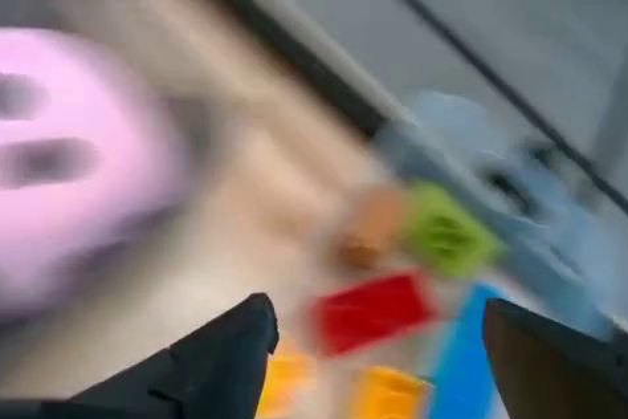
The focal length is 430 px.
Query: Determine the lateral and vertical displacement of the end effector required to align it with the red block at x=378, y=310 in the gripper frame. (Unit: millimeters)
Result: Right 11 millimeters; down 59 millimeters
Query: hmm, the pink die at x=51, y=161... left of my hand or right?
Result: Left
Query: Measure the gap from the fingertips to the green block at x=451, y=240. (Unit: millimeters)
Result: 176 millimeters
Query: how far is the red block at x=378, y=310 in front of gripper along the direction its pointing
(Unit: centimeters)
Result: 10.6 centimeters
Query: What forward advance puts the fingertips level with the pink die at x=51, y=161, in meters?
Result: 0.044 meters
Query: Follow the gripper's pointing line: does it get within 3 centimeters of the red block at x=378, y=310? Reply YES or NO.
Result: NO
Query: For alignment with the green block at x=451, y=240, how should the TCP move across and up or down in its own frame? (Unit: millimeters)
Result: Right 60 millimeters; down 40 millimeters
